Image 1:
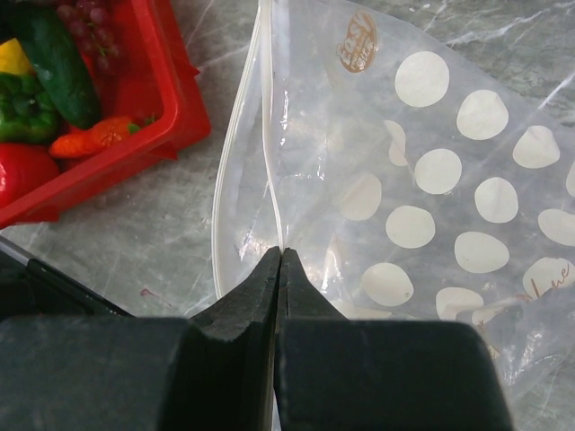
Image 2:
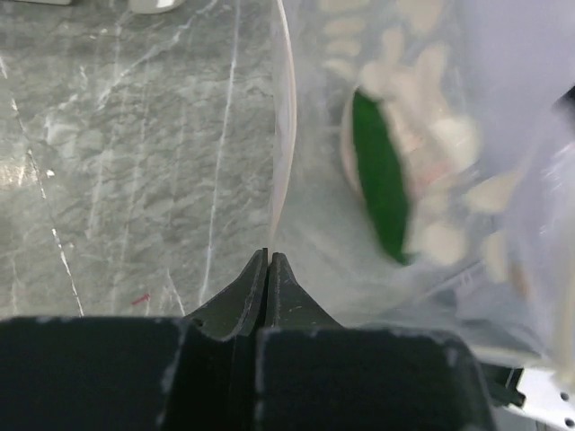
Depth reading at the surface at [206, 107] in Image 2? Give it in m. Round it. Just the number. 0.34
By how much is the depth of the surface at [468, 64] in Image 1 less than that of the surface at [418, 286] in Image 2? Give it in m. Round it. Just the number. 0.22
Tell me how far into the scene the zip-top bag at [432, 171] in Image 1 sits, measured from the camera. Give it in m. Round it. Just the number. 0.29
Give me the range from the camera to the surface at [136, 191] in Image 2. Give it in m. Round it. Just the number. 0.32
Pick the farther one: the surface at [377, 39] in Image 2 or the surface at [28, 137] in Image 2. surface at [377, 39] in Image 2
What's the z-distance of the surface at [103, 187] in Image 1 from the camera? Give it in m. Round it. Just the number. 0.37
